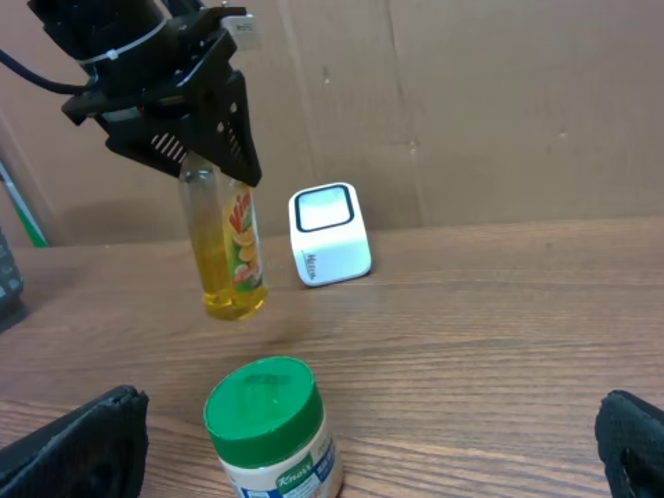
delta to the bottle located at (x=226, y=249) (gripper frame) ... left: 12.2 cm, down: 7.4 cm, forward: 23.9 cm
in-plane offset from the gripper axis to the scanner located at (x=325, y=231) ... left: 7.2 cm, down: 13.5 cm
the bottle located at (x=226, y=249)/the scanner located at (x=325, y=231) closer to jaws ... bottle
